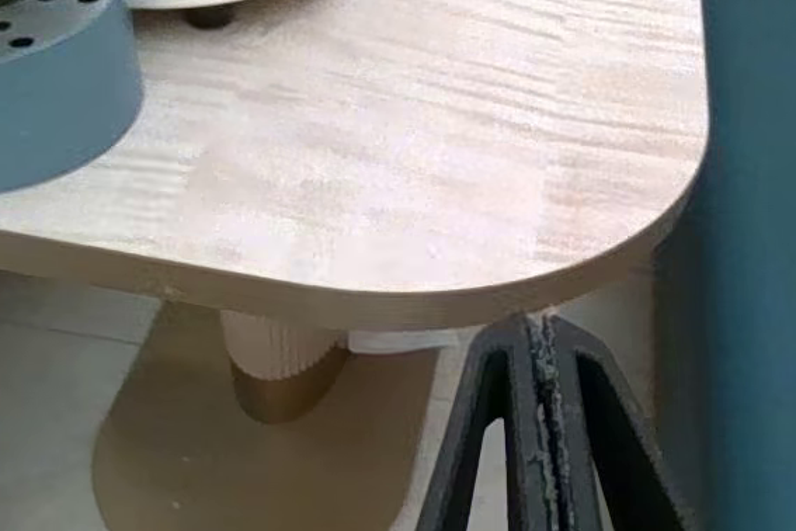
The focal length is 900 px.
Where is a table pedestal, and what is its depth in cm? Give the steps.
Pixel: (244, 503)
Edge pixels: (100, 430), (407, 487)
Apparent size = √((407 - 100)² + (487 - 430)²) = 312 px
Real size ≈ 39.4 cm
Depth = focal length · real size / apparent size = 900 · 39.4 / 312 = 113.7 cm
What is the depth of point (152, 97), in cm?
36.1
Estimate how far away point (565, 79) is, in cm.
38.6
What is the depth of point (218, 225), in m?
0.315
